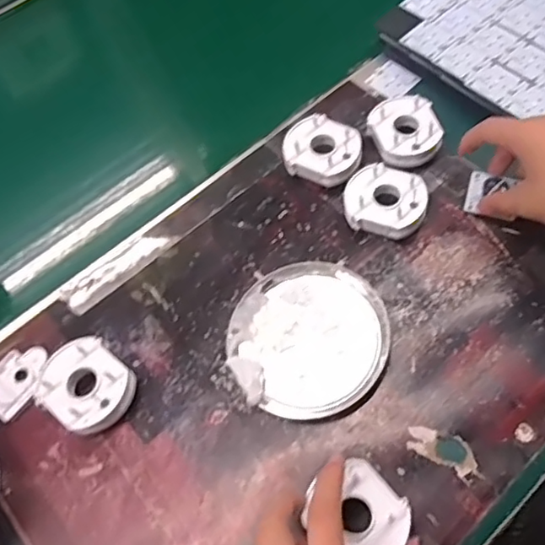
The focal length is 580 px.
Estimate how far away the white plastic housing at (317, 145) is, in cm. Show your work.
Opposite edges: (281, 149), (362, 149)
Real span: about 7.6 cm
Apparent span = 362 - 281 = 81 px
Depth = focal length * real span / apparent span = 580 * 7.6 / 81 = 54.4 cm
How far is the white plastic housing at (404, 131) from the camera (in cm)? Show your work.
Opposite edges: (366, 131), (443, 131)
Real span: about 7.3 cm
Apparent span = 443 - 366 = 77 px
Depth = focal length * real span / apparent span = 580 * 7.3 / 77 = 55.0 cm
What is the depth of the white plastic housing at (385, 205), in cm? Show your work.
Opposite edges: (342, 200), (429, 200)
Real span: about 7.7 cm
Apparent span = 429 - 342 = 87 px
Depth = focal length * real span / apparent span = 580 * 7.7 / 87 = 51.3 cm
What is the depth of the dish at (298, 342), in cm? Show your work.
Opposite edges: (226, 341), (390, 341)
Real span: about 13.4 cm
Apparent span = 390 - 226 = 164 px
Depth = focal length * real span / apparent span = 580 * 13.4 / 164 = 47.4 cm
